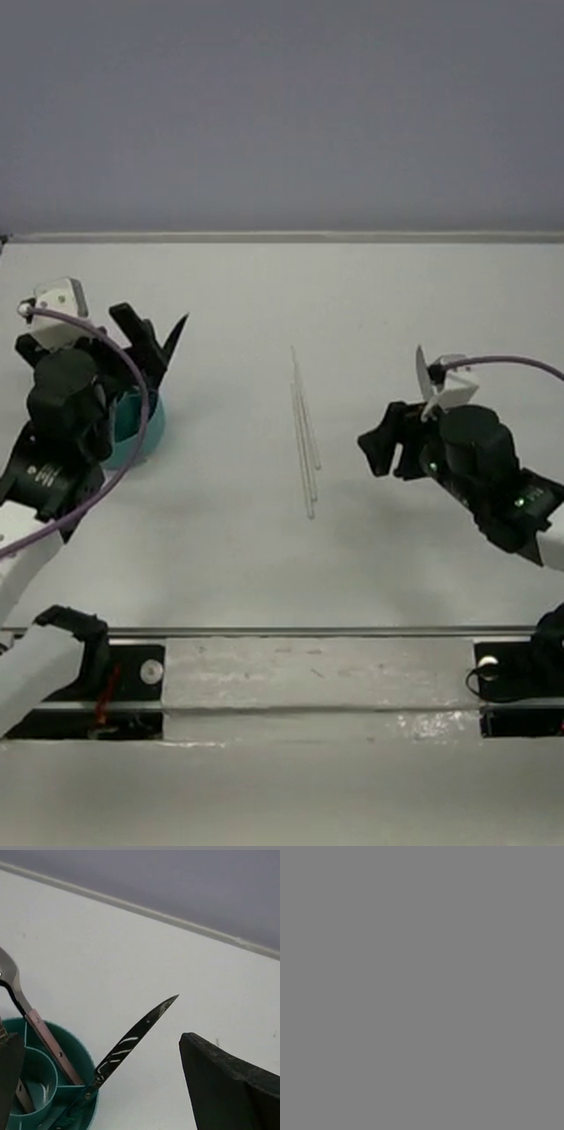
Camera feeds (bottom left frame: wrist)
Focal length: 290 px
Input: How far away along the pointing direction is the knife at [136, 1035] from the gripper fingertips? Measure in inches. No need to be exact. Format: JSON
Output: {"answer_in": 3}
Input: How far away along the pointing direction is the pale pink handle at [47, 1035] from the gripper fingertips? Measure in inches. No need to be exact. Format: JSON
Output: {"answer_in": 3}
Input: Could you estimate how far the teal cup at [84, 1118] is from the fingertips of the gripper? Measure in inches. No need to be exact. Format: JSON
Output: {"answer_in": 7}
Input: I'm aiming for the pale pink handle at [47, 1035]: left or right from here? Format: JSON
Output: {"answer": "left"}
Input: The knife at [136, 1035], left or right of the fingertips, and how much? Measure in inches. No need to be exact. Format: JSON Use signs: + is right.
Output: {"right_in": 1}
